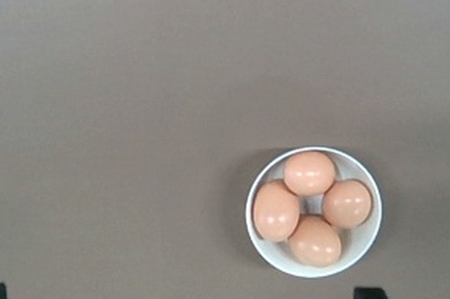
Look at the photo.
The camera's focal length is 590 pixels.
depth from camera for the bowl @ 358,242
In millimetres, please.

Estimated at 525 millimetres.

Please compute the straight-line distance between the bowl @ 358,242 and the egg @ 316,246. In millimetres, please.

Approximately 46 millimetres.

How far into the scene is the egg @ 316,246, counting from the camera (millimetres)?

Roughly 504 millimetres from the viewpoint.

Jaw opening for the egg @ 316,246 (millimetres)?

Close to 44 millimetres.

check: width of the bowl @ 358,242 < 200 millimetres? Answer yes or no.

yes

